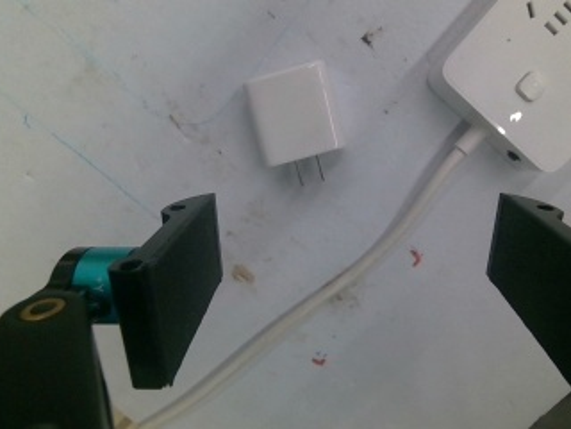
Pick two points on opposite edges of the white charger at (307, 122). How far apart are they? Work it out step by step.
True span: about 4.7 cm
Edges: (257, 136), (338, 114)
Apparent span = sqrt((338 - 257)^2 + (136 - 114)^2) = 84 px
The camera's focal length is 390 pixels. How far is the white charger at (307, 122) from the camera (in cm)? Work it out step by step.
Depth = focal length * true span / apparent span = 390 * 4.7 / 84 = 21.8 cm
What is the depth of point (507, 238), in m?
0.11
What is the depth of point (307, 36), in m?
0.23
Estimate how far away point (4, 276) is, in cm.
25.9
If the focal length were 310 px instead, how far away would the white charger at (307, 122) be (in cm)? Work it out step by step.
Depth = focal length * true span / apparent span = 310 * 4.7 / 84 = 17.3 cm
